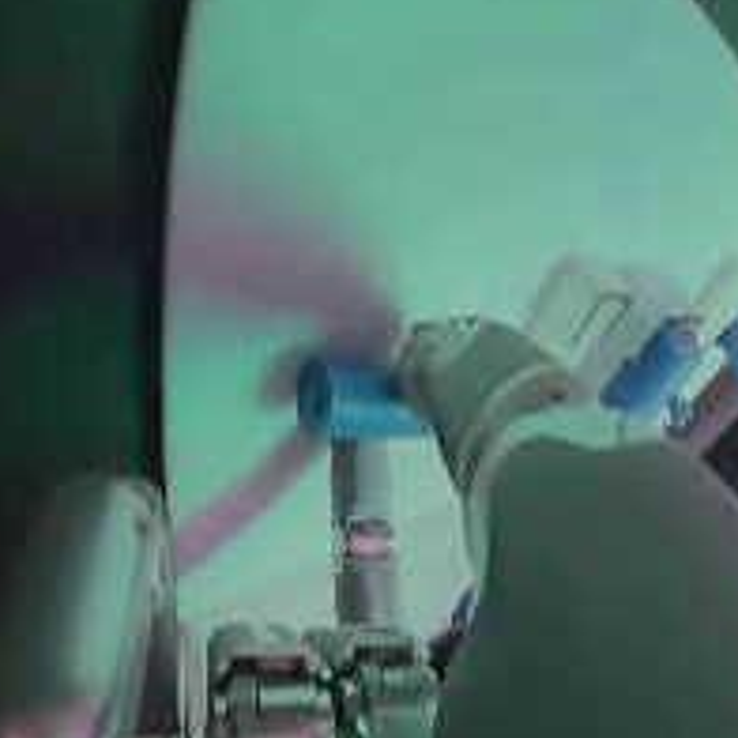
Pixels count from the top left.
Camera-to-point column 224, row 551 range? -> approximately 146mm
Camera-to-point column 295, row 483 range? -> approximately 146mm
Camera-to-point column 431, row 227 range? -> approximately 114mm
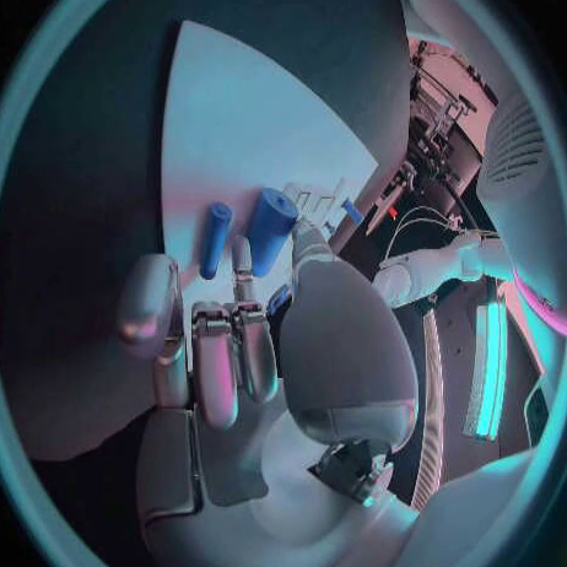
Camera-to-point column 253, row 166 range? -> approximately 105mm
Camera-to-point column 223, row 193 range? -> approximately 102mm
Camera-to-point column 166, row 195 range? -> approximately 71mm
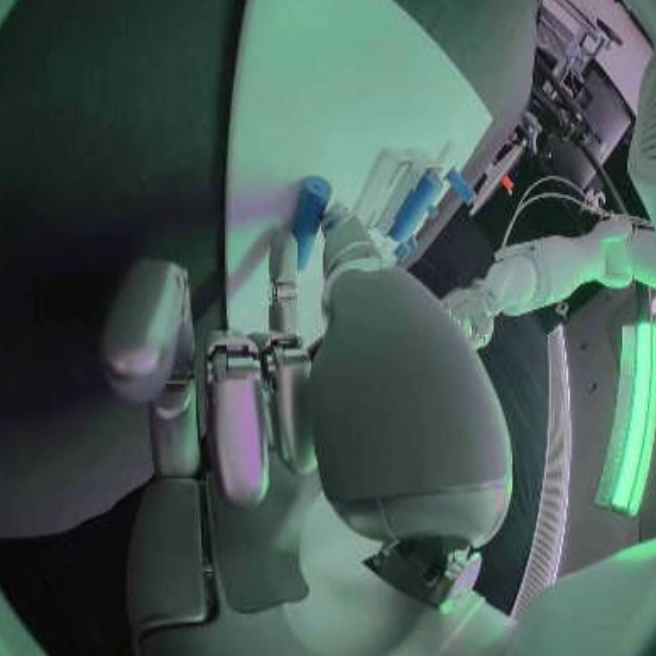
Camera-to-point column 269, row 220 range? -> approximately 113mm
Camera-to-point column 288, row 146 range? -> approximately 86mm
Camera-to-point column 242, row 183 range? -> approximately 84mm
